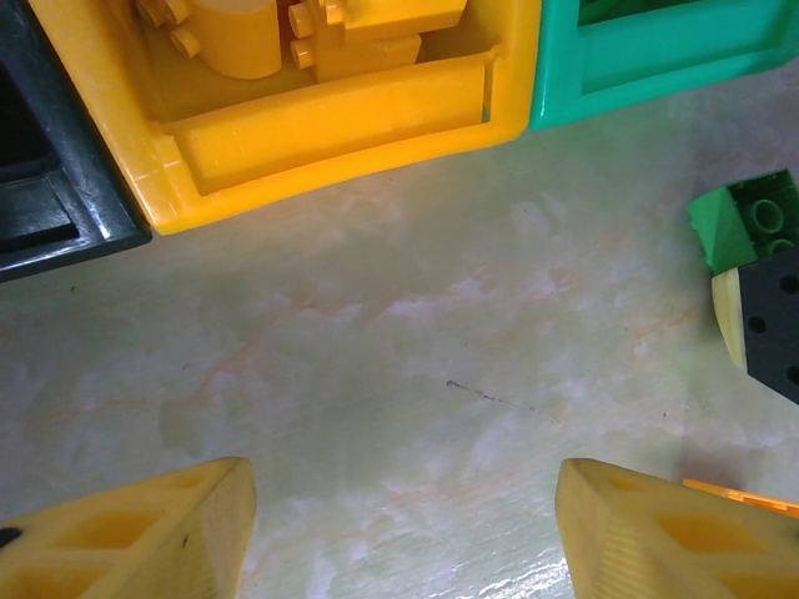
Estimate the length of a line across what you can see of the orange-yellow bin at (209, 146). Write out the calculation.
Physical span ≈ 11.9 cm
Edge pixels: (93, 116), (528, 116)
Span in the image = 528 - 93 = 435 px
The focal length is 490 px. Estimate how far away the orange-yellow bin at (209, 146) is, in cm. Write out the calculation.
Distance = focal length × physical span / span in the image = 490 × 11.9 / 435 = 13.4 cm
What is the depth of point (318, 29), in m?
0.15
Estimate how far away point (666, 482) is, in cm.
7.8
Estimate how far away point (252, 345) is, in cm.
16.4
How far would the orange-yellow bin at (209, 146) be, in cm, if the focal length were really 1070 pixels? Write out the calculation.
Distance = focal length × physical span / span in the image = 1070 × 11.9 / 435 = 29.3 cm
